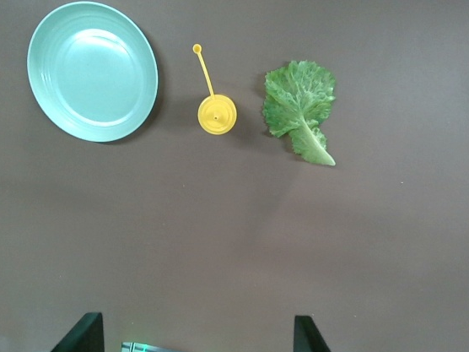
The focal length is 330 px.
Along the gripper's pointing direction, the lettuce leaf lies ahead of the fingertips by 36 centimetres.
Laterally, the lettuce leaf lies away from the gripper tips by 13 centimetres to the right.
